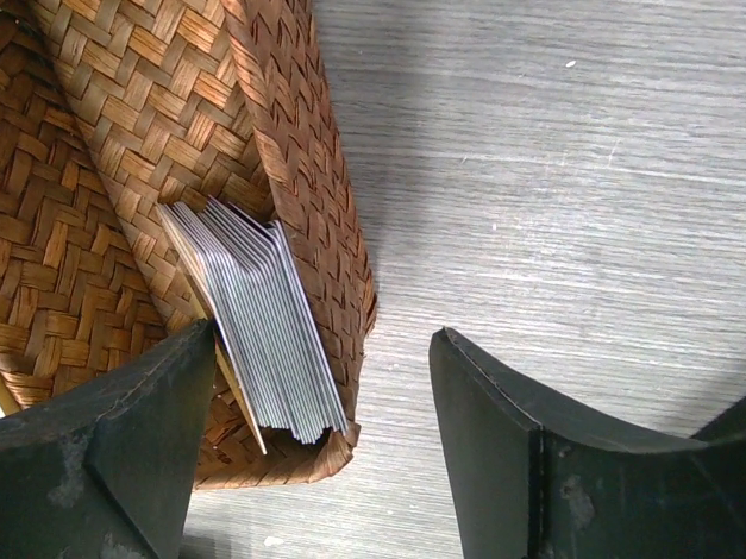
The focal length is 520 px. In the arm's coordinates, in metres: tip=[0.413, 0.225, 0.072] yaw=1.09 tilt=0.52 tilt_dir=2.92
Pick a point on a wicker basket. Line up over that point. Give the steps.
Wicker basket: at (26, 184)
Where the gripper would land: (321, 333)
Error right in the image ≈ -0.095 m
Error up in the image ≈ 0.039 m
Image right, in the arm's axes = (cos(yaw), sin(yaw)) = (cos(1.09), sin(1.09)) = (0.462, 0.887)
Image up, in the arm's axes = (-sin(yaw), cos(yaw)) = (-0.887, 0.462)
Move = error right * image right + error up * image up = -0.095 * (0.462, 0.887) + 0.039 * (-0.887, 0.462) = (-0.078, -0.066) m
Target = tip + move = (0.413, 0.225) + (-0.078, -0.066) = (0.335, 0.159) m
Length of the move = sqrt((-0.078)^2 + (-0.066)^2) = 0.102 m
Already lined up (within 0.02 m)? 0.102 >= 0.02, so no
